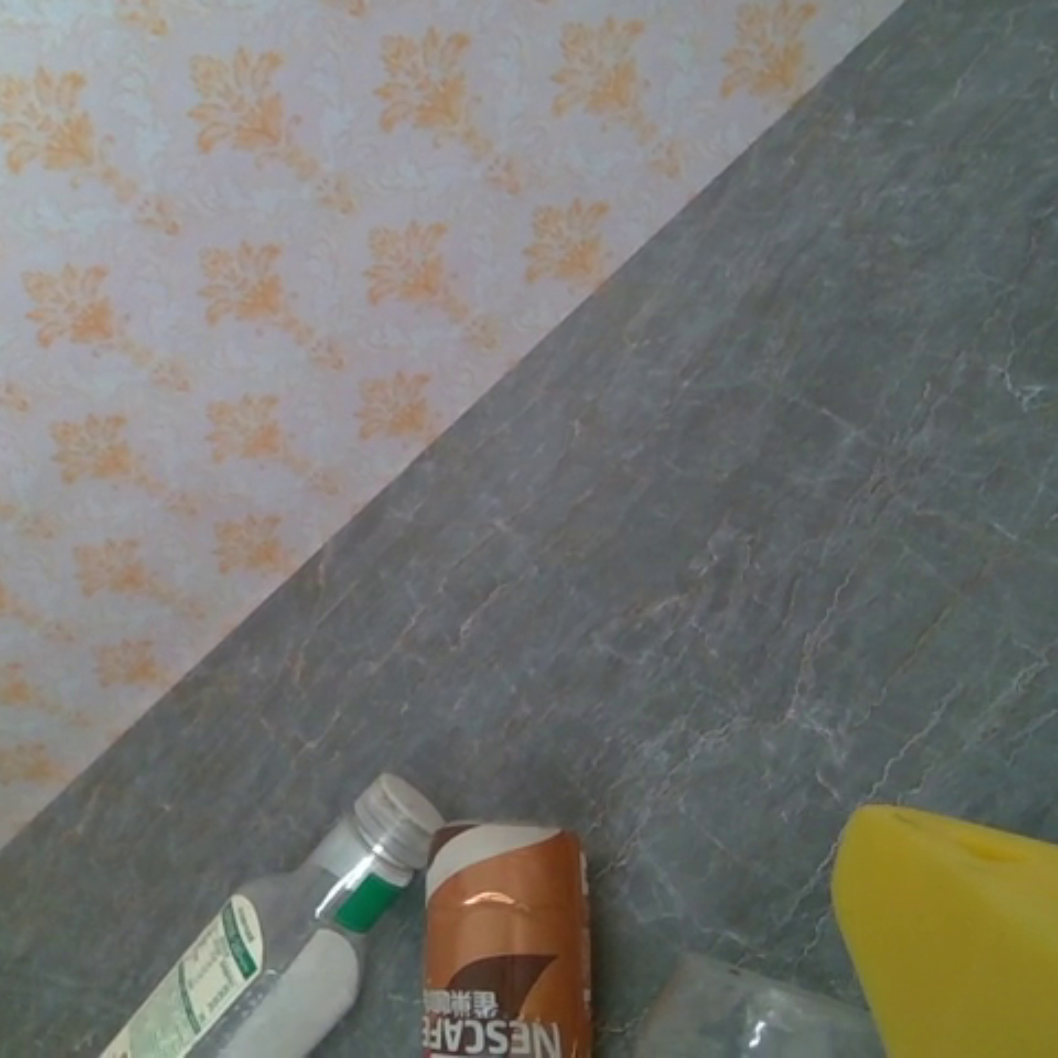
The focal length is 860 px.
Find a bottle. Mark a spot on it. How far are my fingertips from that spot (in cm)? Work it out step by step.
Where the fingertips would meet: pixel (409, 845), depth ≈ 9.3 cm
Bottle: pixel (267, 979), depth ≈ 35.4 cm
Forward = object depth − fingertip depth = 35.4 − 9.3 = 26.1 cm
Right of the fingertips ≈ -5.7 cm
Down from the fingertips ≈ 15.4 cm
Straight-line distance = √(forward² + right² + down²) = √(26.1² + (-5.7)² + 15.4²) = 30.8 cm
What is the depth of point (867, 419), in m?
0.35
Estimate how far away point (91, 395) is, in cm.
50.7
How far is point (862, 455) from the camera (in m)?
0.34
